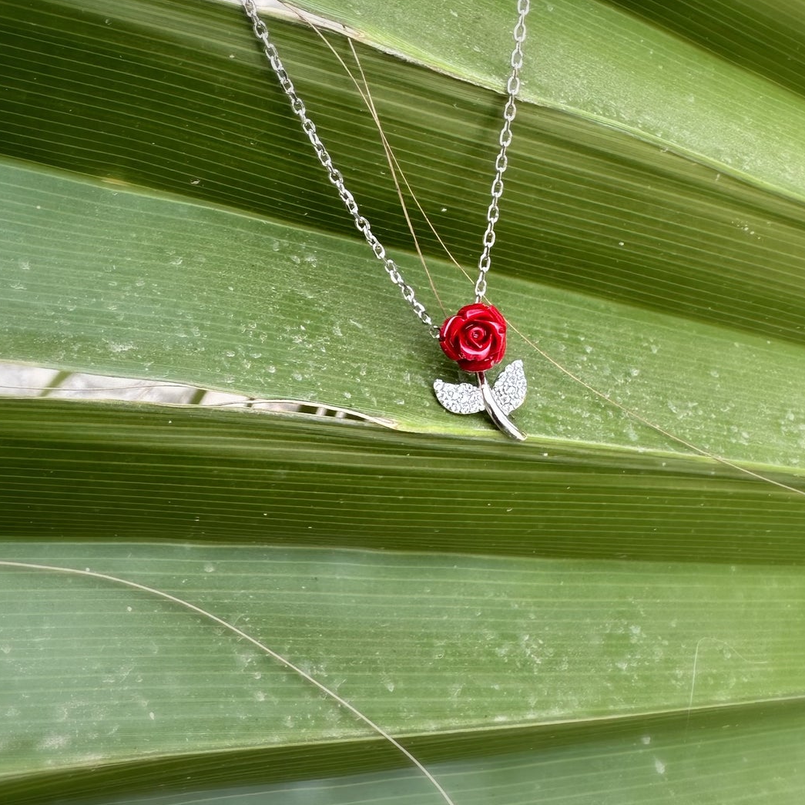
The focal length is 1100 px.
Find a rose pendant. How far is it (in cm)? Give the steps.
Location: (478, 358)
Edge pixels: (465, 306), (508, 437)
Size in the image = √((508 − 465)² + (437 − 306)²) = 138 px
Real size ≈ 1.8 cm
Distance from the camera = focal length × real size ÷ size in the image = 1100 × 1.8 ÷ 138 = 14.3 cm
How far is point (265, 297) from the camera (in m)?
0.14
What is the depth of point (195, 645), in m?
0.14
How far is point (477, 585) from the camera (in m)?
0.15
